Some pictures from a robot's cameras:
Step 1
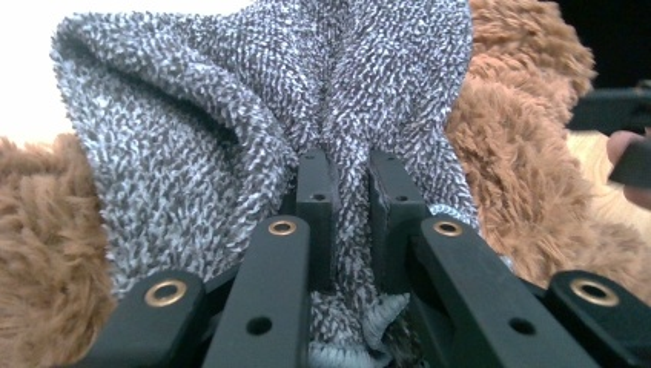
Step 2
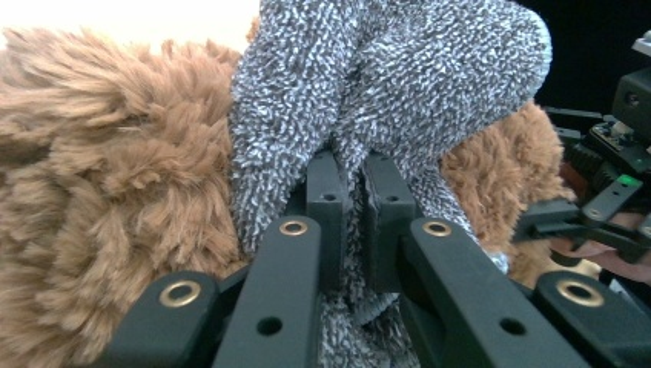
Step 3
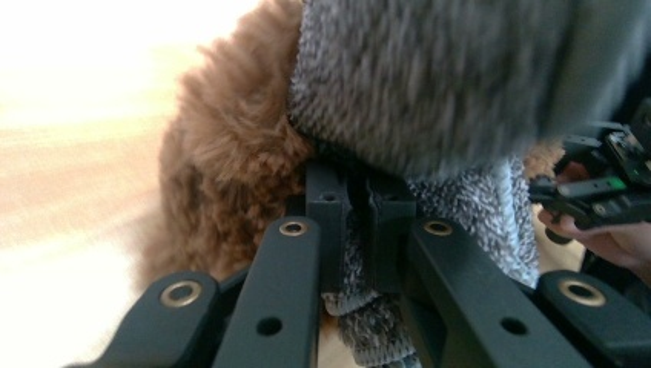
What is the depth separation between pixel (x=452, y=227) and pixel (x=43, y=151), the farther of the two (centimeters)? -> 7.5
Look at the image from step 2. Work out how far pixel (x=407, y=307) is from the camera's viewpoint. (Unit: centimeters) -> 7.6
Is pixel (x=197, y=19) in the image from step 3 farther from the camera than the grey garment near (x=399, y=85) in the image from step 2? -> Yes
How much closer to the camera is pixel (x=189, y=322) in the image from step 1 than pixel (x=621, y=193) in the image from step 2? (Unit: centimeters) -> 12.8
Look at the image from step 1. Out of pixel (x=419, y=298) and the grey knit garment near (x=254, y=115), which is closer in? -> pixel (x=419, y=298)
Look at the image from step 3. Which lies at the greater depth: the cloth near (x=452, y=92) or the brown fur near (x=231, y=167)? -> brown fur
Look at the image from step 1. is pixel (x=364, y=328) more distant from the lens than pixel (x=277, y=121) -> No
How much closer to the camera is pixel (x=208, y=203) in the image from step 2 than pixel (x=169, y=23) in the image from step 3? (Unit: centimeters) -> 14.4
